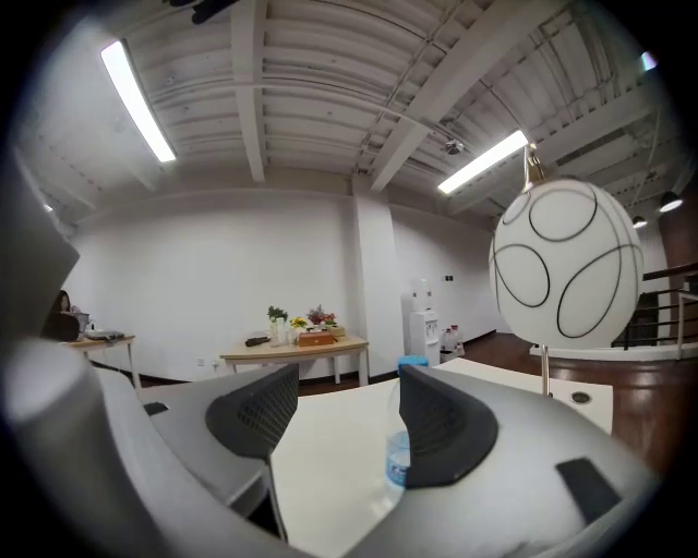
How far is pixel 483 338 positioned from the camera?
3373 millimetres

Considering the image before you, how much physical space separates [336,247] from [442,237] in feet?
7.74

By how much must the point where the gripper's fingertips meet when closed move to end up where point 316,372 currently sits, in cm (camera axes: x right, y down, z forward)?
(-44.2, 113.2, 189.7)

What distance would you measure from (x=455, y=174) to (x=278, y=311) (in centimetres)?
259.6

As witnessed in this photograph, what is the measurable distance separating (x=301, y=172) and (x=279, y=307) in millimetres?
2014

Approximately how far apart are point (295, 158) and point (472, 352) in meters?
4.54

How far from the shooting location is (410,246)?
2.84 m

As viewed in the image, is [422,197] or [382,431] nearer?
[382,431]

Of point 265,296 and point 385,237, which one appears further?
point 385,237

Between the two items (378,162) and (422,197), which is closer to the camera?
(378,162)

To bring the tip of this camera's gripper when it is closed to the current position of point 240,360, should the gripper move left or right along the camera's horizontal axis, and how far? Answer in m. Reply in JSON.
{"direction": "left", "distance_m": 0.708}

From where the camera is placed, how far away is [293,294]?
2069 millimetres

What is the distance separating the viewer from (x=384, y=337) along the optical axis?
2134 millimetres

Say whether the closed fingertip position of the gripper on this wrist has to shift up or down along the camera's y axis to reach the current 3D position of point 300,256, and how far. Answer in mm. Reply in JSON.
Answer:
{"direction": "up", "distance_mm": 403}

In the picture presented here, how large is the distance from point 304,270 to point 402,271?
159.8 cm

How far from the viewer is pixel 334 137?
5.626 feet

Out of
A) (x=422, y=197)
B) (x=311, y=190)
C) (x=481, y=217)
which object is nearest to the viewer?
(x=311, y=190)

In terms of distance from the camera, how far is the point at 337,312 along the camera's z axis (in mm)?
2240

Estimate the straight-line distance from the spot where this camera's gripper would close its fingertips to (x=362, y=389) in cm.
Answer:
49.4

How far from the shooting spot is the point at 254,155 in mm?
1460

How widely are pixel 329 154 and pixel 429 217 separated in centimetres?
228.4

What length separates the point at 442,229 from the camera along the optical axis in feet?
10.56

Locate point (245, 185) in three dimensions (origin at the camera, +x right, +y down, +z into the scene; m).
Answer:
(-1.458, -1.350, 1.874)

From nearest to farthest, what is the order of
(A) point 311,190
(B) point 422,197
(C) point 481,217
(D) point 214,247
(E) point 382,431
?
1. (E) point 382,431
2. (D) point 214,247
3. (A) point 311,190
4. (B) point 422,197
5. (C) point 481,217

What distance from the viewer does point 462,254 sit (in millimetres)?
3375

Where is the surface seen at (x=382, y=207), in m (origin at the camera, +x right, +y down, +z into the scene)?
(0.489, -1.169, 2.409)

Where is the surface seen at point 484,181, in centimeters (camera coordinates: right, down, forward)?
(254.5, -192.8, 232.7)
